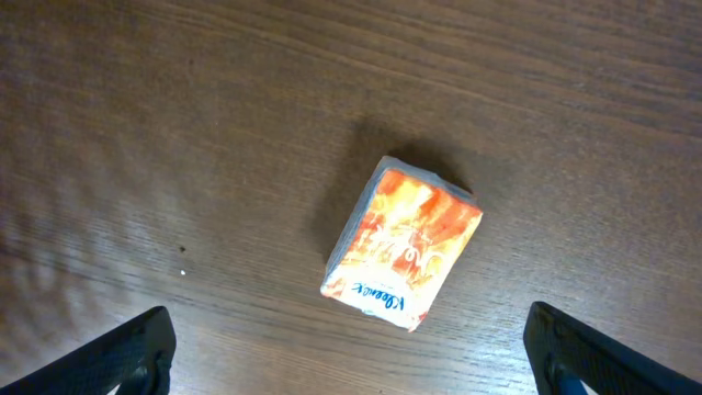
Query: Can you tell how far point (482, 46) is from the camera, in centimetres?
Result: 16 cm.
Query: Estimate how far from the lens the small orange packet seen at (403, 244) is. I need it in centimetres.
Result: 17 cm.
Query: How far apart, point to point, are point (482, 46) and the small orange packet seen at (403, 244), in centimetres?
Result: 10 cm.
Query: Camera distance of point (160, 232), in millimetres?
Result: 212 mm.
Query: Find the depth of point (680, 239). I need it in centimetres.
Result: 18 cm.
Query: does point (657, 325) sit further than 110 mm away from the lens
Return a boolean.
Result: True
